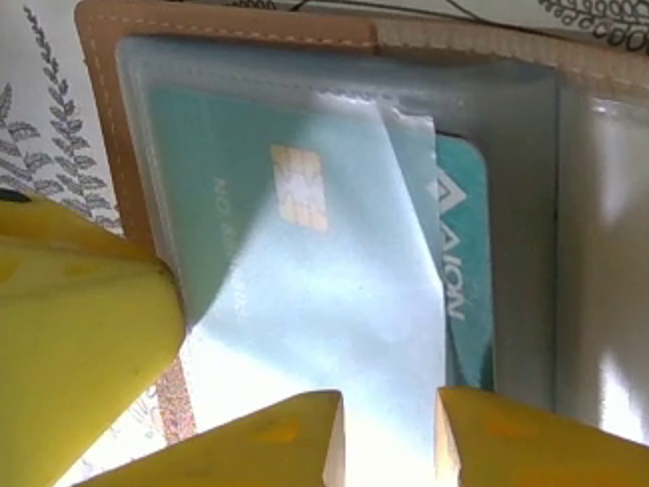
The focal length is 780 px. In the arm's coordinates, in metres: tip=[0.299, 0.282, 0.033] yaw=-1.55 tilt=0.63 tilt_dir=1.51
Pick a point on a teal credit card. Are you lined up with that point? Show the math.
Teal credit card: at (298, 252)
Where the gripper would land, going straight down: (420, 395)
Offset right in the image ~ -0.019 m
Offset up in the image ~ 0.014 m
Image right, in the arm's axes = (cos(yaw), sin(yaw)) = (cos(-1.55), sin(-1.55)) = (0.021, -1.000)
Image up, in the arm's axes = (-sin(yaw), cos(yaw)) = (1.000, 0.021)
Move = offset right * image right + offset up * image up = -0.019 * (0.021, -1.000) + 0.014 * (1.000, 0.021) = (0.014, 0.019) m
New position = tip + move = (0.299, 0.282) + (0.014, 0.019) = (0.313, 0.301) m
Distance to move = sqrt(0.014**2 + 0.019**2) = 0.024 m
Lined up (within 0.02 m)? 0.024 >= 0.02, so no
